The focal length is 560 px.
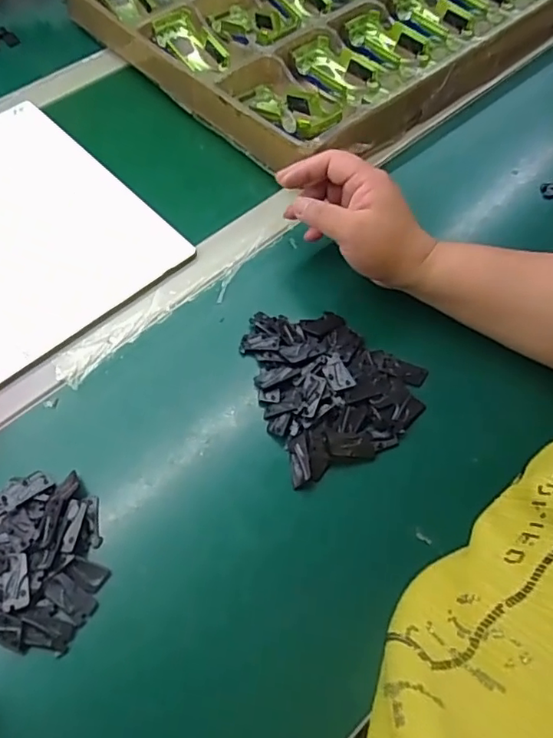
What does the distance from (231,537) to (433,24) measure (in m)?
0.601

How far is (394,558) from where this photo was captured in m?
0.542

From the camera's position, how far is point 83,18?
646 mm

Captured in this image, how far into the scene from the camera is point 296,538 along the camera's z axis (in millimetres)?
552

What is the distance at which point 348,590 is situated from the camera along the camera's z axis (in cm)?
53.7

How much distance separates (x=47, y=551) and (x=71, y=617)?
0.043 m

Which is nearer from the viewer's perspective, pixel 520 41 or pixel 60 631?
pixel 60 631

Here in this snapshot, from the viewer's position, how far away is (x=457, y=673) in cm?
24.2

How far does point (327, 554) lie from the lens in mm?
548

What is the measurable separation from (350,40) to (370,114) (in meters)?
0.157

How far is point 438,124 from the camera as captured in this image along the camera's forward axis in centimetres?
58.5

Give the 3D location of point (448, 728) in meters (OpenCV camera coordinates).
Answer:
(0.057, 0.119, 0.206)

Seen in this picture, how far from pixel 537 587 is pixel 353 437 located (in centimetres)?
16.4

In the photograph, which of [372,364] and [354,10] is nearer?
[372,364]

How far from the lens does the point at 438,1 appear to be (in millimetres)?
629

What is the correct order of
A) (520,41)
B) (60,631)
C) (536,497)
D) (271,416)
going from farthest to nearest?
(520,41) → (271,416) → (60,631) → (536,497)

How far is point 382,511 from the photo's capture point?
1.801 feet

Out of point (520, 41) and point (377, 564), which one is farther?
point (520, 41)

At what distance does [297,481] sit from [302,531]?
17.1cm

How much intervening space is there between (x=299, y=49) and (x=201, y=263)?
0.290 metres

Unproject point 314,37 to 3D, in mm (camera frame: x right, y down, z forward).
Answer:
(42, -368, 591)

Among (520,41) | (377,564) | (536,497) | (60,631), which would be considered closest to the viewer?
(536,497)

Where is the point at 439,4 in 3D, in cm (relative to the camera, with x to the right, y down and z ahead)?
(19.0, -42.5, 62.7)
